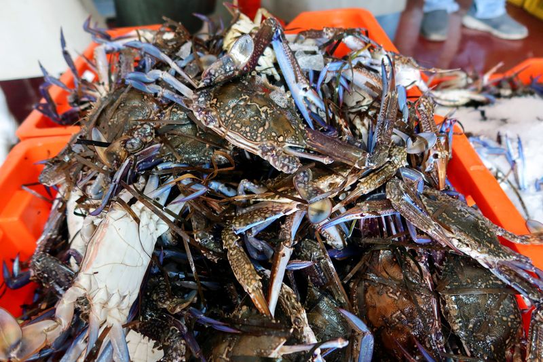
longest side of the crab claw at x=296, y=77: 0.138 m
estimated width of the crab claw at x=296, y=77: 0.021 m
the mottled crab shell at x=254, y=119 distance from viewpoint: 0.475 m
